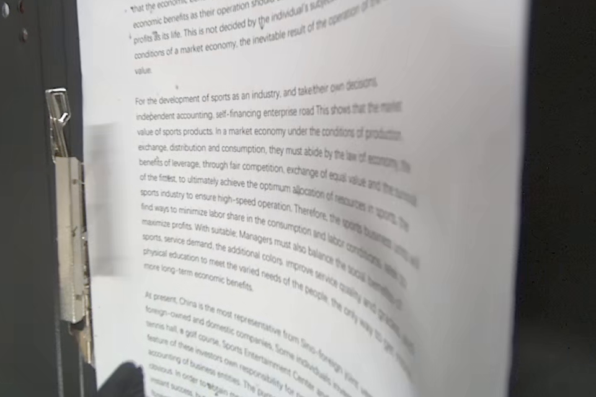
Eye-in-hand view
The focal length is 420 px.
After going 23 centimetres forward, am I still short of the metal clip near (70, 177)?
No.
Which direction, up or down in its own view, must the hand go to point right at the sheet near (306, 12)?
Up.
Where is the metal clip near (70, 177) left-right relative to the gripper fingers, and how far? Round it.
Left: 9 centimetres.
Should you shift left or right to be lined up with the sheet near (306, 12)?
Right.
